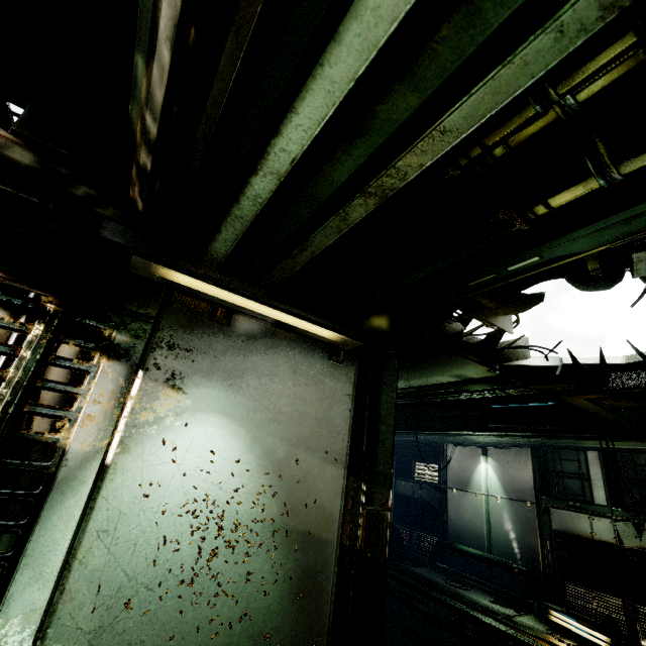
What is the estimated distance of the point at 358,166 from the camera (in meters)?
1.10

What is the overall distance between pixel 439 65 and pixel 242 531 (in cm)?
238

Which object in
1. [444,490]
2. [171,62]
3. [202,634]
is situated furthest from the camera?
[444,490]

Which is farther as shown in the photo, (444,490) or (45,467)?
(444,490)

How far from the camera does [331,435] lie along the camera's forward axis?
2.49 meters

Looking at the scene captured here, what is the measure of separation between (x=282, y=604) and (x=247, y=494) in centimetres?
69

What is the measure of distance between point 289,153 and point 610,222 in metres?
1.77

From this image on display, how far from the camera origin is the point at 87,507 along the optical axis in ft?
5.32

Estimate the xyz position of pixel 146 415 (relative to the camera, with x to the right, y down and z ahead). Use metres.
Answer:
(-1.02, 0.53, 1.86)

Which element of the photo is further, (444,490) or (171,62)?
(444,490)

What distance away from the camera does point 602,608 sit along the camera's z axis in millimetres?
8539

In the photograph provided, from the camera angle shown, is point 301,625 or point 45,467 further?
point 301,625

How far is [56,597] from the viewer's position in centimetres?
148

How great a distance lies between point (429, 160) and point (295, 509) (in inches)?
86.2

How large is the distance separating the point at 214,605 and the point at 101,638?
0.51 metres

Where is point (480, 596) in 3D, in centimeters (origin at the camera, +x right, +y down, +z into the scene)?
(467, 806, 954)

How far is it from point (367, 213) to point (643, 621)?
12873mm

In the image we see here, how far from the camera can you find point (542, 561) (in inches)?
389

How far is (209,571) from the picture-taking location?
6.01 feet

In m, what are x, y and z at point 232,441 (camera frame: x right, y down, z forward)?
(-0.58, 0.76, 2.08)

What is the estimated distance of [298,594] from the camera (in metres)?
2.06

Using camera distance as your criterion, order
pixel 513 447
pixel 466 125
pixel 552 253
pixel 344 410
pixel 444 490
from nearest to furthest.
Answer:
1. pixel 466 125
2. pixel 552 253
3. pixel 344 410
4. pixel 513 447
5. pixel 444 490

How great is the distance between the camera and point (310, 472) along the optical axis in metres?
2.32
